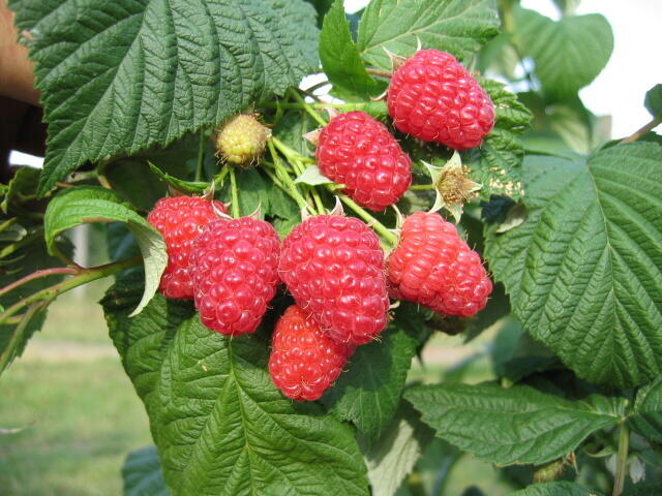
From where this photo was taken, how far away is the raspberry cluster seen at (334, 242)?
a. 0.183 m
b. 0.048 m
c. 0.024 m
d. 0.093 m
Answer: a.
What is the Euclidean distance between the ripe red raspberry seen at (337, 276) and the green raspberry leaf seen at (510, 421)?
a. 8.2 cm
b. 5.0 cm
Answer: a.
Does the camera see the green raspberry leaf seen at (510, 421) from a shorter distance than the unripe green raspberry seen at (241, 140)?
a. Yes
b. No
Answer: b.
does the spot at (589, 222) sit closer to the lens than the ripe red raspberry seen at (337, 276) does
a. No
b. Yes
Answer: a.
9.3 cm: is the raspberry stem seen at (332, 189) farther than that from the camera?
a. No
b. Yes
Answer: b.
